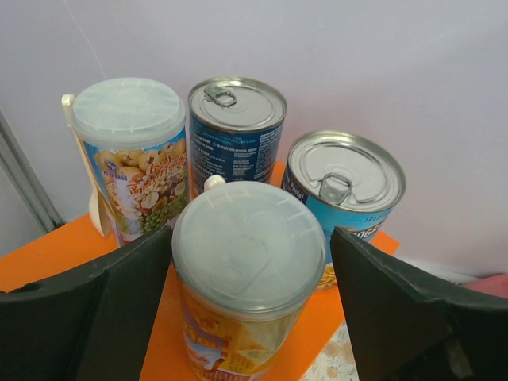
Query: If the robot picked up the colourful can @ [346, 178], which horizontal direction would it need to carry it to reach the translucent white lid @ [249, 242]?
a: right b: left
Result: b
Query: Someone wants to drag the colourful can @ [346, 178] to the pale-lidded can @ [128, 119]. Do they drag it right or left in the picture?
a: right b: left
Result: b
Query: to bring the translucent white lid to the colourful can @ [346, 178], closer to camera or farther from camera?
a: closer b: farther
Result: b
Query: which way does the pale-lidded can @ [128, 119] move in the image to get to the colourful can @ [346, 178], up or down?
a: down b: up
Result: a
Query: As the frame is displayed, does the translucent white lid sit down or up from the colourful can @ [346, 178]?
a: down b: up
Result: a
